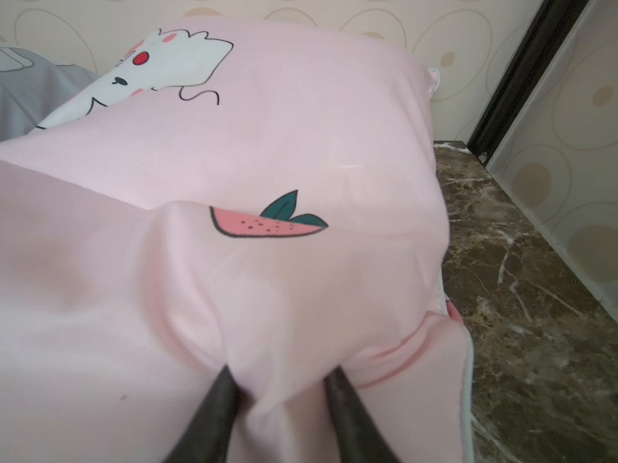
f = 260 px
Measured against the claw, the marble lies right.
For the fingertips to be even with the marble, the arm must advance 6.1 centimeters.
